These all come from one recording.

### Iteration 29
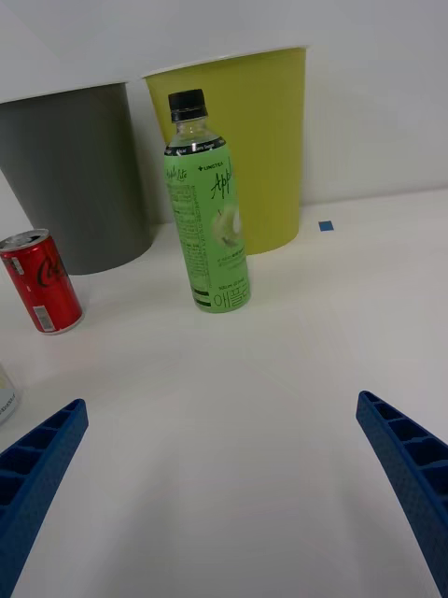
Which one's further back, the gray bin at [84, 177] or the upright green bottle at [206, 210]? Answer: gray bin
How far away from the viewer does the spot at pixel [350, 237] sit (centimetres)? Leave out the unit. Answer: 49.7
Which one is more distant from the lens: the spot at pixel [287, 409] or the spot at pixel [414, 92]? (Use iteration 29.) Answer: spot at pixel [414, 92]
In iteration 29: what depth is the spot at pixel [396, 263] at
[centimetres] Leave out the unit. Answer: 42.1

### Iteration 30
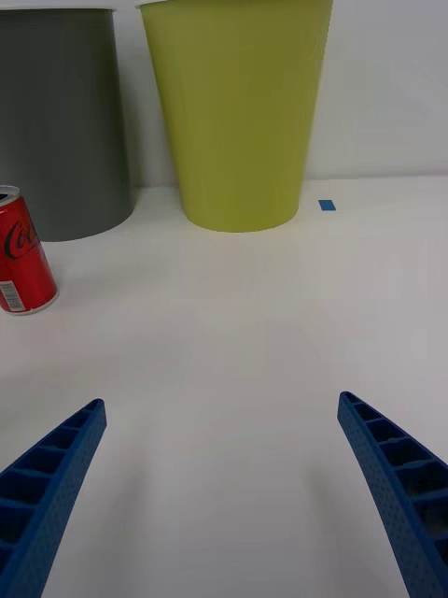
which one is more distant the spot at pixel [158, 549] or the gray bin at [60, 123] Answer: gray bin at [60, 123]
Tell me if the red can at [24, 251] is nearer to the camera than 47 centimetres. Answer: Yes
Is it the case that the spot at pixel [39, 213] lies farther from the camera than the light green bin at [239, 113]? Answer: Yes
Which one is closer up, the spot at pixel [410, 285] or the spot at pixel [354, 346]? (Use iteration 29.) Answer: spot at pixel [354, 346]
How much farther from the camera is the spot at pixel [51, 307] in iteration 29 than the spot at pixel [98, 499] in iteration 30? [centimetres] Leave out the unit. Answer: 18.4
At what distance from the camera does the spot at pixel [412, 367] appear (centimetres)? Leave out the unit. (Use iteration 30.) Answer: 26.5
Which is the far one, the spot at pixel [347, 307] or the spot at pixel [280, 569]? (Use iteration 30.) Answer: spot at pixel [347, 307]
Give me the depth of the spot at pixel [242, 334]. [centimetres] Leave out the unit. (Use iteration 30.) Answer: 30.3
